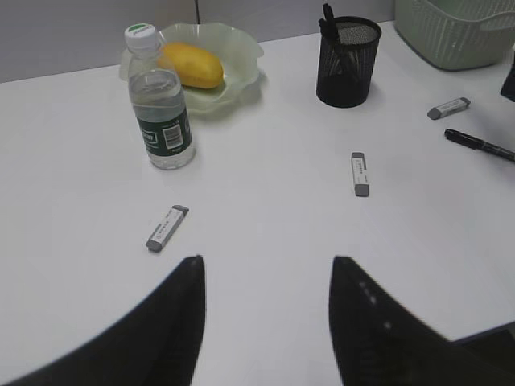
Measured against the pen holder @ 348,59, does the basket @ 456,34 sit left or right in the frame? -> right
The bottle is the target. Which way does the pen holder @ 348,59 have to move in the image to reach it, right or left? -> left
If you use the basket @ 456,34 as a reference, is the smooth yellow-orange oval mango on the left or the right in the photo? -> left
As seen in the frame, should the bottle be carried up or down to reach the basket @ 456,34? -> up
